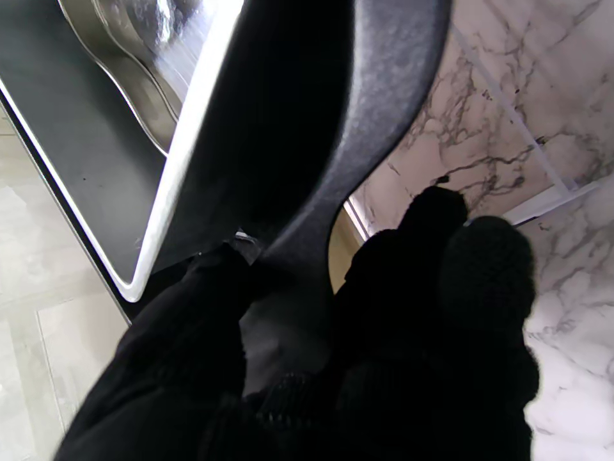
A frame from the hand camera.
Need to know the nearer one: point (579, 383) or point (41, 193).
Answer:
Point (579, 383)
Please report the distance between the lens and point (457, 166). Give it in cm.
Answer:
34.3 centimeters
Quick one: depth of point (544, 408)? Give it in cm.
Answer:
34.3 centimeters
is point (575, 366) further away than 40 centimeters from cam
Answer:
No
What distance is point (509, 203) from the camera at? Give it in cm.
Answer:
30.7 centimeters
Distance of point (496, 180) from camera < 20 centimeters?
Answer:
No
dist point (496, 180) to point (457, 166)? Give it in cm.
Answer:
4.1 centimeters
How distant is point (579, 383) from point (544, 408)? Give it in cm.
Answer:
5.7 centimeters
